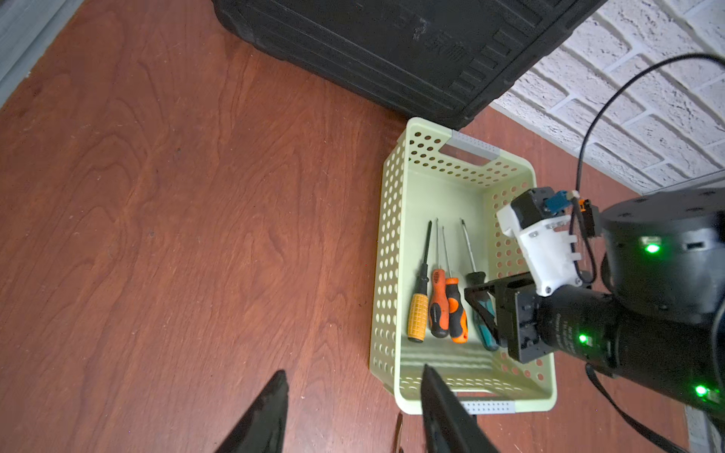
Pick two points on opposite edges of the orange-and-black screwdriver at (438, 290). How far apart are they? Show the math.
Physical size ≈ 13.9 cm
Opposite edges: (438, 230), (438, 337)
Apparent size = 337 − 230 = 107 px
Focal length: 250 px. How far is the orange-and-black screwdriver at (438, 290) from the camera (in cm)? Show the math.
Distance = focal length × physical size ÷ apparent size = 250 × 13.9 ÷ 107 = 32.5 cm
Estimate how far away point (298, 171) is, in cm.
32.7
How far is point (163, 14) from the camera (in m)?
0.313
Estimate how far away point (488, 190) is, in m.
0.419
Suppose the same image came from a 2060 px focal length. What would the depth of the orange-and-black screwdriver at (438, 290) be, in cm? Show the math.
Distance = focal length × physical size ÷ apparent size = 2060 × 13.9 ÷ 107 = 267.6 cm
